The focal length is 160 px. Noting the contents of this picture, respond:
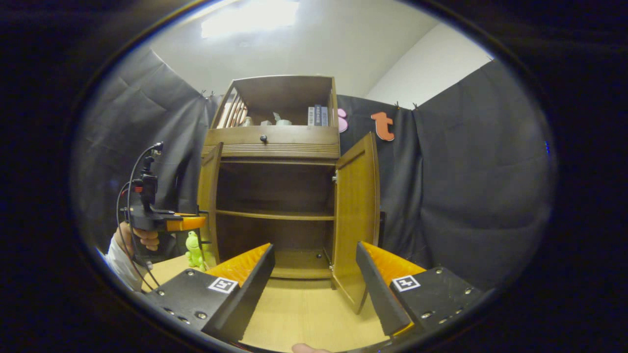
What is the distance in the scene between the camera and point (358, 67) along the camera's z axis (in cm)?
167.3

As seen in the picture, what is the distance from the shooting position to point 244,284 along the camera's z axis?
0.07m

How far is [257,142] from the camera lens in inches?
21.27

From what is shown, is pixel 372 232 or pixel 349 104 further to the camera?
pixel 349 104

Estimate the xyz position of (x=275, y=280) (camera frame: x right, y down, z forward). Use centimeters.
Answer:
(-17.7, 51.9, 56.6)

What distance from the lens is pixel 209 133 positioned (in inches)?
20.85

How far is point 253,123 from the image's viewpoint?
0.95 metres

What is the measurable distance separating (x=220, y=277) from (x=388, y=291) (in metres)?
0.11

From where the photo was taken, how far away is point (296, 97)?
879 mm

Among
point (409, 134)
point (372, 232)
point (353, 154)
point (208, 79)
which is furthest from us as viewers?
point (208, 79)

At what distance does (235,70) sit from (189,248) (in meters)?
2.40

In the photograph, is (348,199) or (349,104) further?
(349,104)

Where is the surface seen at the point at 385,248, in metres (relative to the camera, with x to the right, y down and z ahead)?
(0.467, 0.513, 0.874)

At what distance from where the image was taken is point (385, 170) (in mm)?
980

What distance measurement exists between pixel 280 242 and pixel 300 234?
0.425 feet

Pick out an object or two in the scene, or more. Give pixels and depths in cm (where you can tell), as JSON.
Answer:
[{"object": "dark knob", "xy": [264, 138], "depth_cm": 52.7}, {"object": "pale wood floor", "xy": [299, 314]}, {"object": "green plush frog", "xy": [194, 247], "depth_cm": 48.3}]

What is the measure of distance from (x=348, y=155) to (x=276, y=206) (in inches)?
22.76

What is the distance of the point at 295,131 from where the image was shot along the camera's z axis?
564 millimetres
